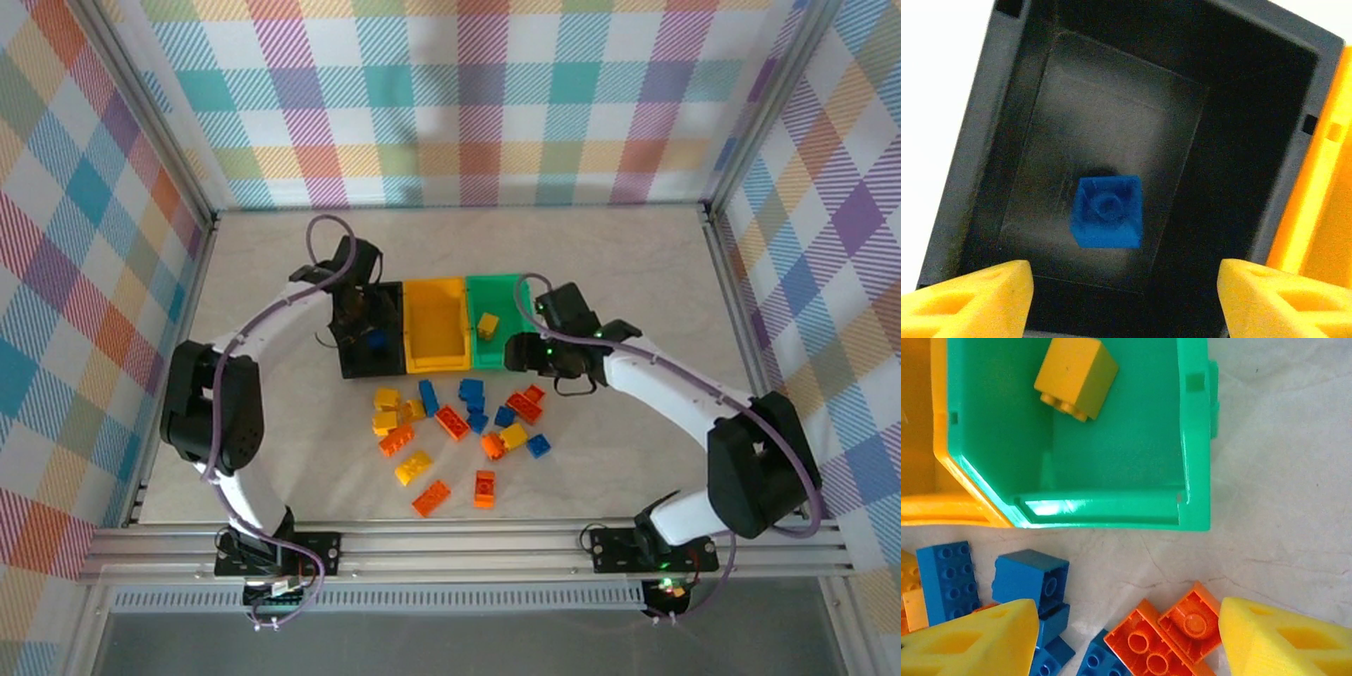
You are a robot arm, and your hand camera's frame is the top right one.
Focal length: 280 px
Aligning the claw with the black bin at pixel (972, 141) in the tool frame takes 4 cm to the left and 4 cm up.
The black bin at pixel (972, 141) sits 8 cm from the camera.
